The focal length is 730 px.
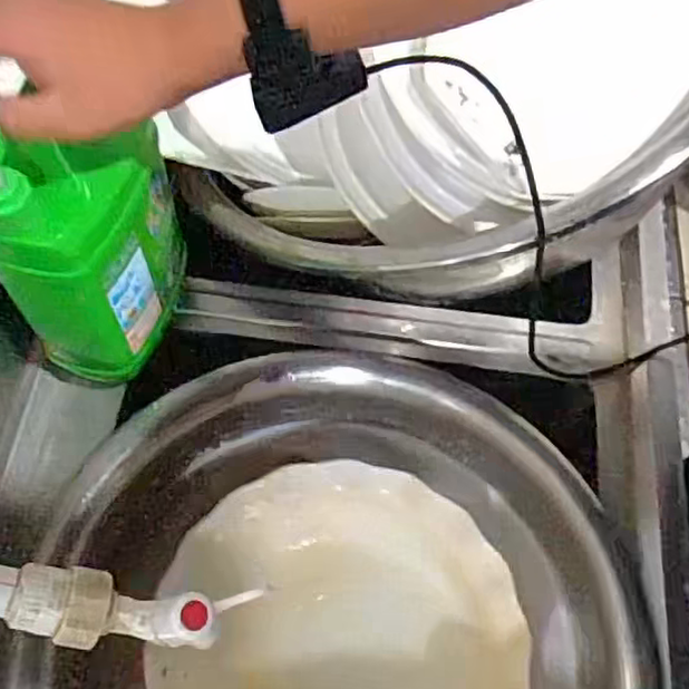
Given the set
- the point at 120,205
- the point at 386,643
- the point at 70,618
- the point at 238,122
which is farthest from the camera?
the point at 238,122

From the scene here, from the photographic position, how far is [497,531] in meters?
0.626

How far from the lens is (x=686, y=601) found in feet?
1.775

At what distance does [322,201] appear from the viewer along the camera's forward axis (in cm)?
65.8

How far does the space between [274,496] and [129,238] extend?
244mm

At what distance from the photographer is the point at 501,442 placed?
0.623m

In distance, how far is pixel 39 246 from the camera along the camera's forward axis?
1.474 feet

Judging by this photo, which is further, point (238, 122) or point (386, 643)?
point (238, 122)

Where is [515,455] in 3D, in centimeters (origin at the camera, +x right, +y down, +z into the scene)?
(14.6, 9.5, 62.2)

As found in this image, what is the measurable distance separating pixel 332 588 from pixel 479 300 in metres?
0.295

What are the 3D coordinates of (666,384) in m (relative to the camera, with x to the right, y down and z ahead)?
(0.280, 0.035, 0.645)

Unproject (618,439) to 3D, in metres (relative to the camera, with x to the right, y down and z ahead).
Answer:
(0.234, 0.082, 0.629)

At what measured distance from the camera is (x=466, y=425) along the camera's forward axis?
63.3 cm

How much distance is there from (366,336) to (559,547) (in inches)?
9.64

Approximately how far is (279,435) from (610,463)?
28.7cm

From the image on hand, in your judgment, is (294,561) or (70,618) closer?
(70,618)

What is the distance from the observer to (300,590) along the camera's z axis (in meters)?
0.601

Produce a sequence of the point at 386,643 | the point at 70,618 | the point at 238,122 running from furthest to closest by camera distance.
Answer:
the point at 238,122
the point at 386,643
the point at 70,618

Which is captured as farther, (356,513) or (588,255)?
(588,255)

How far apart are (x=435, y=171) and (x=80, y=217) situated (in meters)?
0.271

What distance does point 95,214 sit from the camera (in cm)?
46.8

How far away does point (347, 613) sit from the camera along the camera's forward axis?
1.932ft

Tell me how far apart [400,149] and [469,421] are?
23.1cm
